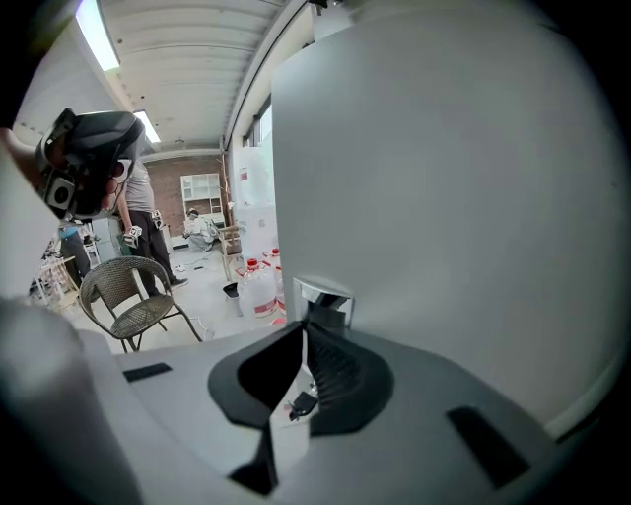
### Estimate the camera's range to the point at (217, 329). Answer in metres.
Around 0.982 metres

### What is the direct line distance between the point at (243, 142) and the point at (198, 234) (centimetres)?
Around 236.2 centimetres

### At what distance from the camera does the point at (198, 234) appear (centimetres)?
Around 295.0 centimetres

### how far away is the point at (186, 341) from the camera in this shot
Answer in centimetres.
Around 83.1 centimetres

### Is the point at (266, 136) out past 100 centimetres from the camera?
Yes

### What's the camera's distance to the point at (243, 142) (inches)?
Around 112.3 inches

